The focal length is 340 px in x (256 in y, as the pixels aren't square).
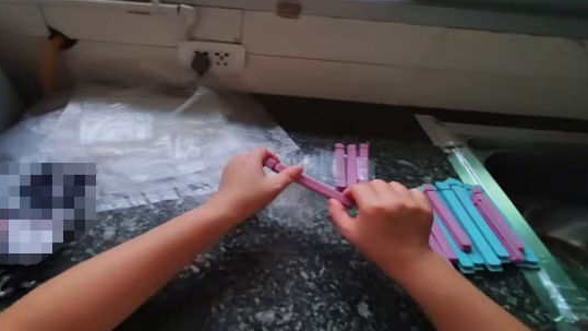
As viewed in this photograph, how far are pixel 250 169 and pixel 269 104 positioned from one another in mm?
333

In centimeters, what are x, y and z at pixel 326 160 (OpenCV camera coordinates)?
(4.6, -1.1, 53.4)

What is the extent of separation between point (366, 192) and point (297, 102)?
386 millimetres

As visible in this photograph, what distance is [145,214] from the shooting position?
410mm

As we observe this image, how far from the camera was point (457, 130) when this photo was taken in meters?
0.678

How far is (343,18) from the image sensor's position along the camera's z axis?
55.4cm

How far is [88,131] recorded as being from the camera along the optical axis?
1.537 ft

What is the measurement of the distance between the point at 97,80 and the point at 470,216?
65.5cm

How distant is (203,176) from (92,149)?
0.167 metres

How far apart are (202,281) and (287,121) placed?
376 millimetres

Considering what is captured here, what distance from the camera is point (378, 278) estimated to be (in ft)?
1.319

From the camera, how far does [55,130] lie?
1.537 ft

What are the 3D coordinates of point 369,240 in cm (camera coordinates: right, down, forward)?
(6.8, 9.1, 34.1)

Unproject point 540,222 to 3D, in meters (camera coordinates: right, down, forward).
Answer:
(0.450, 0.137, 0.710)

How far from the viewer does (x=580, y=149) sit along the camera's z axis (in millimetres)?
688

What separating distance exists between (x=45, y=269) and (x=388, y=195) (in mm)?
361

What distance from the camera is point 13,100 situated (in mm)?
499

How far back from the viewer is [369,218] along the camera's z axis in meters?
0.339
